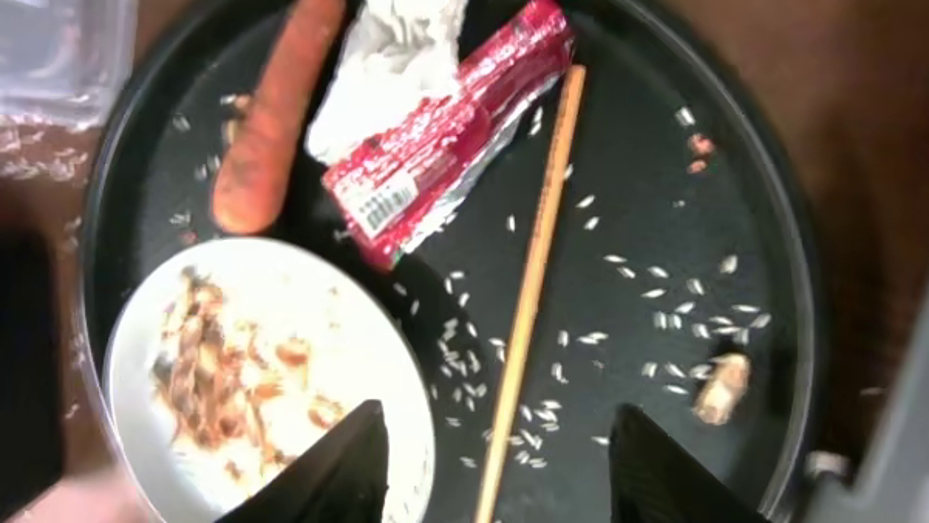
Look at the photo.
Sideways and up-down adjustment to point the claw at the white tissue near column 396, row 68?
39 millimeters left, then 51 millimeters up
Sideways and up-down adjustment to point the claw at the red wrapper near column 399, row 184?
42 millimeters left, then 0 millimeters up
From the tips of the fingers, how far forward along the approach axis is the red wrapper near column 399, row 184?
147 millimeters
